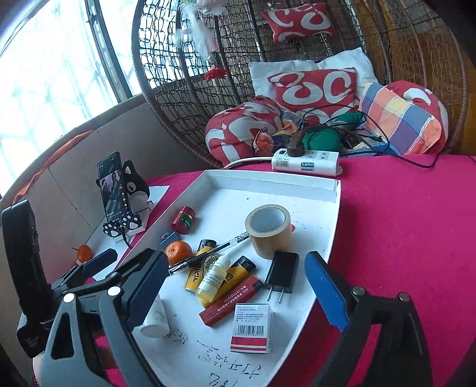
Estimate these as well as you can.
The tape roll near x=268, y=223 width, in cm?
4.6 centimeters or so.
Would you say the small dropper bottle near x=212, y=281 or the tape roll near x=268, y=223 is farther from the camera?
The tape roll is further.
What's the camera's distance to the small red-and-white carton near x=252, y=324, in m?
0.133 meters, roughly.
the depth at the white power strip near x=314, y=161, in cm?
I'd estimate 28.8 centimeters.
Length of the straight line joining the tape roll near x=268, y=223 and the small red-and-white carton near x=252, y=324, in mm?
Best guess: 115 millimeters.
